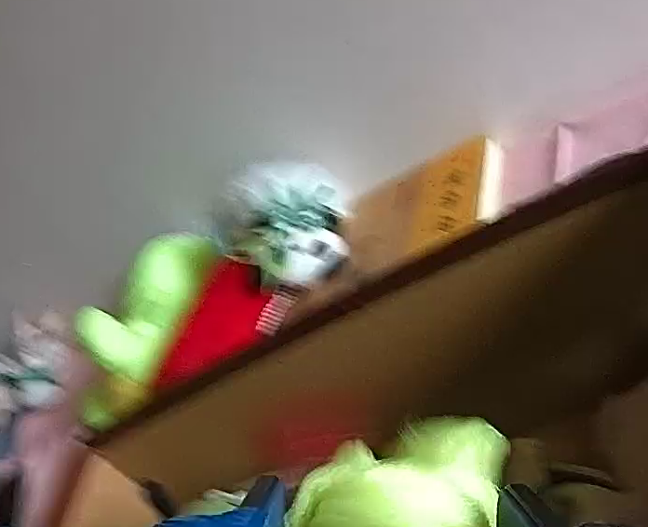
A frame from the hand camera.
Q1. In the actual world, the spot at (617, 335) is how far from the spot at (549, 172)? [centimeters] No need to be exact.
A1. 23cm

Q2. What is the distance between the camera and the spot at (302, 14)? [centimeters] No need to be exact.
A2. 51cm

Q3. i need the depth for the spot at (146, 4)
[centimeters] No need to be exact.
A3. 54cm

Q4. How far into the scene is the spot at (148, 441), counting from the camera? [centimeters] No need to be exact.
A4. 35cm

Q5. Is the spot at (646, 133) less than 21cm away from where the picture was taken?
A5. no

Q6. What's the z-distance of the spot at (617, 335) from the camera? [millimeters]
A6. 271mm

